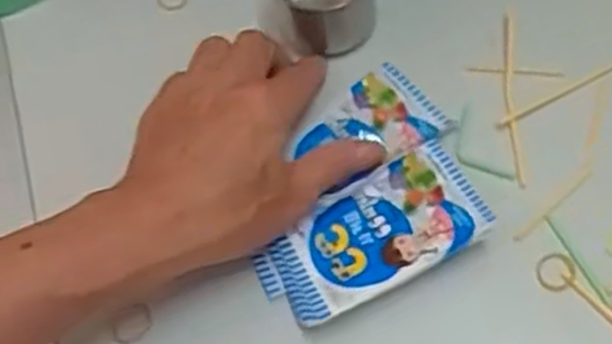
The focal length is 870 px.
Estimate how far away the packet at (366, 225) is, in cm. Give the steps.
Edge pixels: (281, 289), (469, 182)
Physical size ≈ 11.4 cm
Size in pixels = √((469 − 281)² + (289 − 182)²) = 216 px
Distance from the camera = focal length × physical size / size in pixels = 870 × 11.4 / 216 = 45.9 cm
